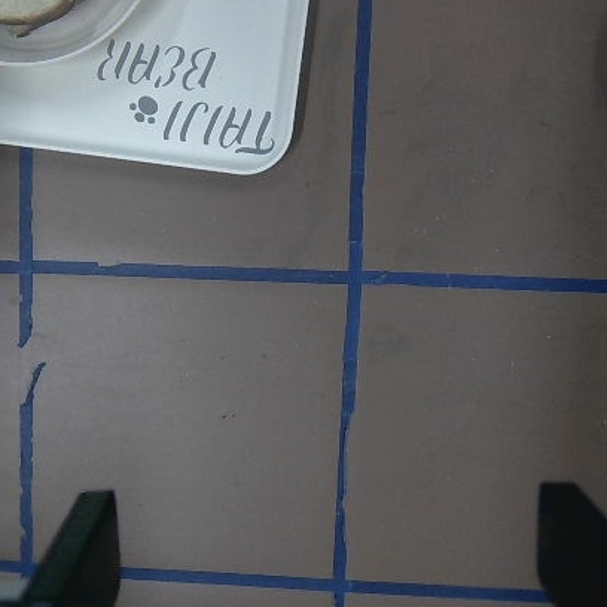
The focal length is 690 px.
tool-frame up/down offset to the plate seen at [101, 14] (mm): up 191
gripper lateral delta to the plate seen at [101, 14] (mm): left 136
